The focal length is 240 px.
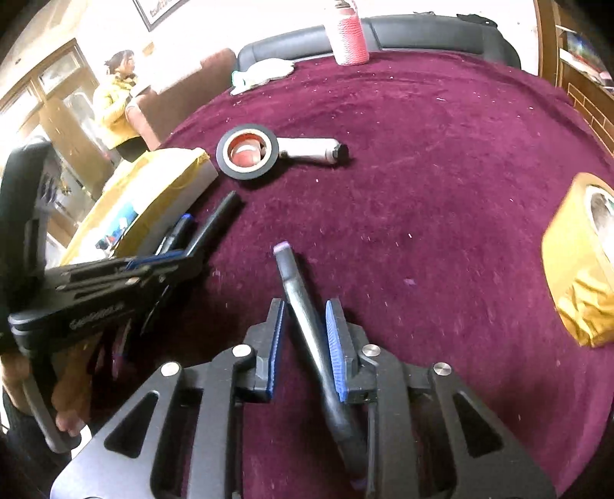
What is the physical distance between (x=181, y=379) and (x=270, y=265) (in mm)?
106

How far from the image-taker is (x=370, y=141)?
210mm

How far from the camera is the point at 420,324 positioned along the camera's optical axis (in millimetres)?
110

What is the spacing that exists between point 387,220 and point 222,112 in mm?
451

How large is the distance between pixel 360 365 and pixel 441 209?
0.410 feet

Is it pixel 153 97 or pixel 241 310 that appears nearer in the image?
pixel 241 310

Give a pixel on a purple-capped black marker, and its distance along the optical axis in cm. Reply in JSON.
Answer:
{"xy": [302, 307], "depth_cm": 12.4}

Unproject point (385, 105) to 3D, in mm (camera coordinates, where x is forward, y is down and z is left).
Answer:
(249, -186, -105)

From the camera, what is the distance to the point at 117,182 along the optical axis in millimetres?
279

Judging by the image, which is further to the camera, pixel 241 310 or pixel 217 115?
pixel 217 115

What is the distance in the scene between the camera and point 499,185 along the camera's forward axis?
0.138 m

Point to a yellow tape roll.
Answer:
(576, 261)

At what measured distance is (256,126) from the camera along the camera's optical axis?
21.0cm

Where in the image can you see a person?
[118,100]

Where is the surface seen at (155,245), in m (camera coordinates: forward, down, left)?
(0.197, -0.005, 0.144)

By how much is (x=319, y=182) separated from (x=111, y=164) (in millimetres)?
3436

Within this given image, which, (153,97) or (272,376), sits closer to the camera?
(272,376)

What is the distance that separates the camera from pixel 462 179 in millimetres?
152

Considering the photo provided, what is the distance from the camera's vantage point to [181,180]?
21.0 centimetres

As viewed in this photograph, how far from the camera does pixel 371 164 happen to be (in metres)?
0.190
